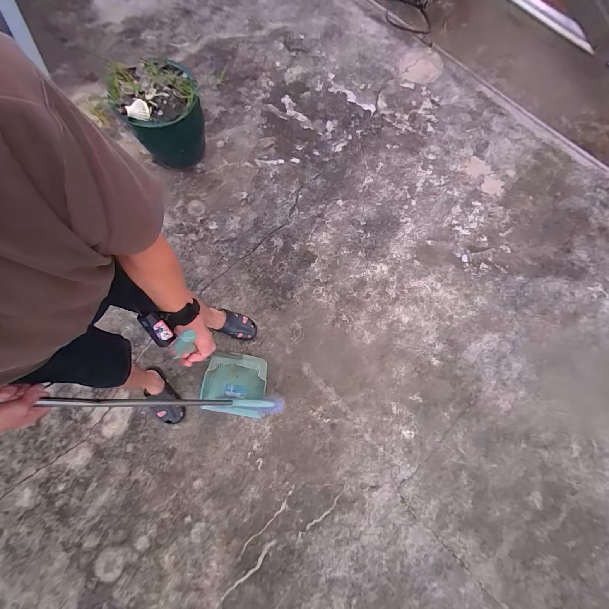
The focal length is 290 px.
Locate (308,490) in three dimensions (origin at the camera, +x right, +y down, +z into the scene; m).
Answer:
(0.016, 0.714, 1.130)

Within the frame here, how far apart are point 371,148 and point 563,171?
39.38 inches

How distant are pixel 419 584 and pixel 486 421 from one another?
646 millimetres

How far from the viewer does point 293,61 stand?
1641 mm

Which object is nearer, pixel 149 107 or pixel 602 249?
pixel 149 107

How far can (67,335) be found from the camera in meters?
0.366

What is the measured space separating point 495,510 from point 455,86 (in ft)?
6.867

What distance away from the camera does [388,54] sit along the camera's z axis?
165.5 cm

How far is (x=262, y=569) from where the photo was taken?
1.056 m

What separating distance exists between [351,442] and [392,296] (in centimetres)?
66.0

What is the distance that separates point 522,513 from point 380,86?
83.46 inches

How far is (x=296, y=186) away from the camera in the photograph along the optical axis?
1487 millimetres

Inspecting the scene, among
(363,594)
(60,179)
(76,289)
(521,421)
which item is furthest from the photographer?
(521,421)

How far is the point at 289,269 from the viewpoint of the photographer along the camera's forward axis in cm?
137.0

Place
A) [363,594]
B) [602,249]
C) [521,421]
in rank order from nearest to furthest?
[363,594]
[521,421]
[602,249]

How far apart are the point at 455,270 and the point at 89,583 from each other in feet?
6.097

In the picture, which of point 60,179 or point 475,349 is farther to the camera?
point 475,349

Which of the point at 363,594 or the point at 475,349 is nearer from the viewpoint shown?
the point at 363,594

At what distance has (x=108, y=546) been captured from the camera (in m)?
1.027

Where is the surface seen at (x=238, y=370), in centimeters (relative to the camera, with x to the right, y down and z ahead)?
(-27.1, 27.4, 121.5)

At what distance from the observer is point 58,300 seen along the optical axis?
292 millimetres

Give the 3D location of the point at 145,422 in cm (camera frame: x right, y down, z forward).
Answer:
(-62.4, 46.3, 115.1)

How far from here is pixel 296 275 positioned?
4.476 feet
